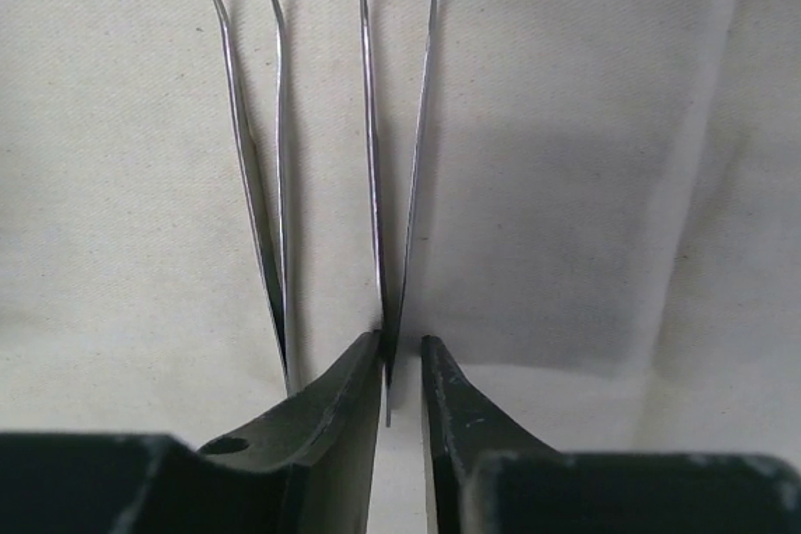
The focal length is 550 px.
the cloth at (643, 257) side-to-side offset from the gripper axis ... right by 5.9cm
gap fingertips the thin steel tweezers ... 4.6cm
